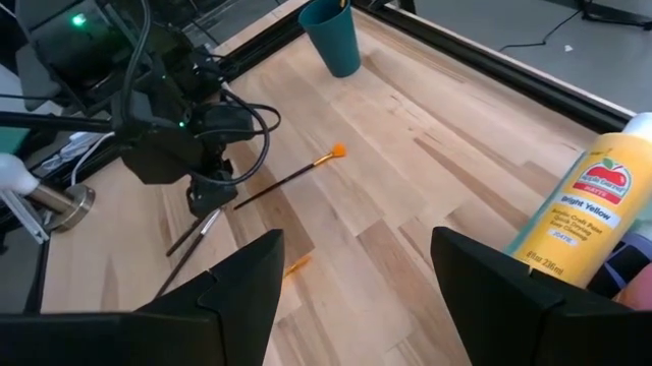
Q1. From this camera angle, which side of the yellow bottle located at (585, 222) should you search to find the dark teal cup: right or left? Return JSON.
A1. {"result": "left"}

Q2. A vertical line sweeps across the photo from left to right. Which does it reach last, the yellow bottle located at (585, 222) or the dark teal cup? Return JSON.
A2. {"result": "the yellow bottle"}

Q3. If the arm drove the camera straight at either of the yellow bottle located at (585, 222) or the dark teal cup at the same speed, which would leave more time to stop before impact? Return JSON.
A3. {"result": "the dark teal cup"}

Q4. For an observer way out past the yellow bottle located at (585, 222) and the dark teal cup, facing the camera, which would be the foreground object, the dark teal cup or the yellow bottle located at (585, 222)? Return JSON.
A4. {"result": "the dark teal cup"}

